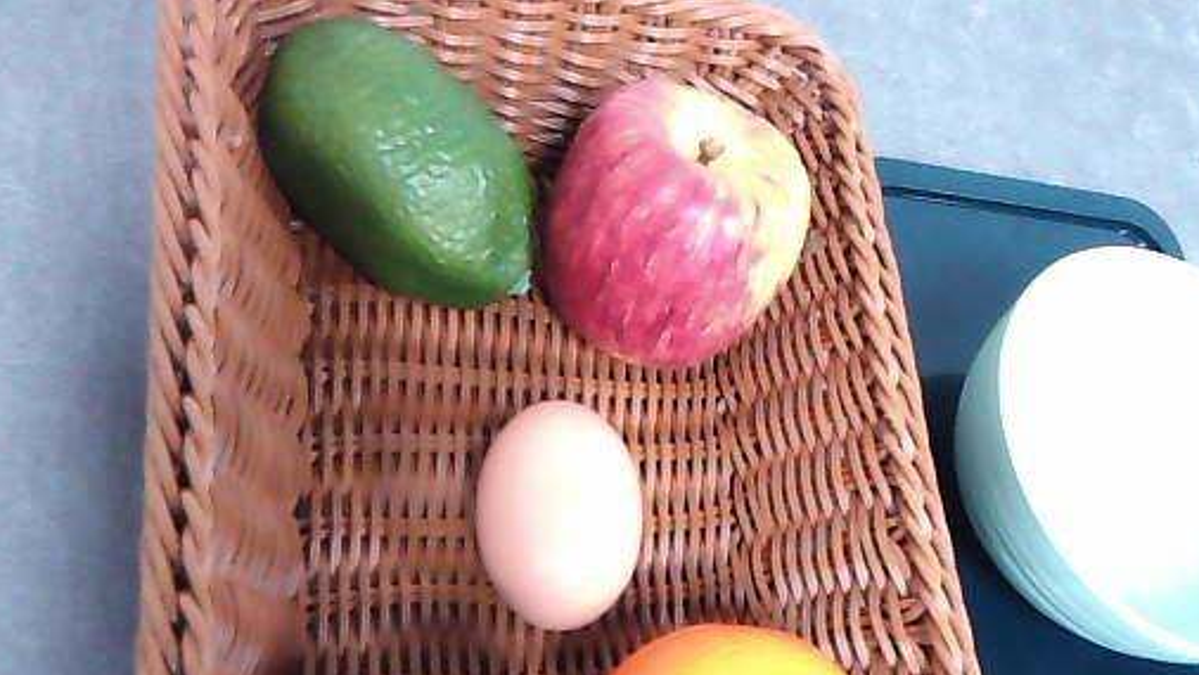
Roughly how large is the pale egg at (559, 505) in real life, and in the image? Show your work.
Physical size ≈ 5.9 cm
Edges: (559, 401), (559, 628)
Apparent size = 628 - 401 = 227 px
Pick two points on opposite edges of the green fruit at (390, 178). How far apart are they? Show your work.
Physical size ≈ 5.3 cm
Edges: (333, 240), (470, 93)
Apparent size = sqrt((470 - 333)^2 + (240 - 93)^2) = 201 px
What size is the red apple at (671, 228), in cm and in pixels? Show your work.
Physical size ≈ 7.5 cm
Edges: (611, 348), (733, 105)
Apparent size = sqrt((733 - 611)^2 + (348 - 105)^2) = 272 px
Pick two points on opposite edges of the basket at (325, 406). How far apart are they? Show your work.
Physical size ≈ 20.0 cm
Edges: (151, 411), (913, 371)
Apparent size = sqrt((913 - 151)^2 + (411 - 371)^2) = 763 px
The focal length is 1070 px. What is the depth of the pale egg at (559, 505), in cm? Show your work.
Distance from the camera = focal length * physical size / apparent size = 1070 * 5.9 / 227 = 27.8 cm
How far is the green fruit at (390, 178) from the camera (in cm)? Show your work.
Distance from the camera = focal length * physical size / apparent size = 1070 * 5.3 / 201 = 28.2 cm
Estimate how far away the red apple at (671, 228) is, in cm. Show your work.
Distance from the camera = focal length * physical size / apparent size = 1070 * 7.5 / 272 = 29.5 cm
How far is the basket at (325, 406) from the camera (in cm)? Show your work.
Distance from the camera = focal length * physical size / apparent size = 1070 * 20.0 / 763 = 28.0 cm
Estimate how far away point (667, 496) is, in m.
0.325
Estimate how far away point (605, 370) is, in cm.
33.1
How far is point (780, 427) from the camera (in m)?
0.325
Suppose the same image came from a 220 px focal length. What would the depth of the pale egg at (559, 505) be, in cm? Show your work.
Distance from the camera = focal length * physical size / apparent size = 220 * 5.9 / 227 = 5.7 cm
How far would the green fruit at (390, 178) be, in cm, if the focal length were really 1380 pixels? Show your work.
Distance from the camera = focal length * physical size / apparent size = 1380 * 5.3 / 201 = 36.4 cm
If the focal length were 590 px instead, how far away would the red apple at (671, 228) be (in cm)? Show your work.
Distance from the camera = focal length * physical size / apparent size = 590 * 7.5 / 272 = 16.3 cm
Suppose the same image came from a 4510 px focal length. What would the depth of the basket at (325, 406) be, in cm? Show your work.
Distance from the camera = focal length * physical size / apparent size = 4510 * 20.0 / 763 = 118.2 cm
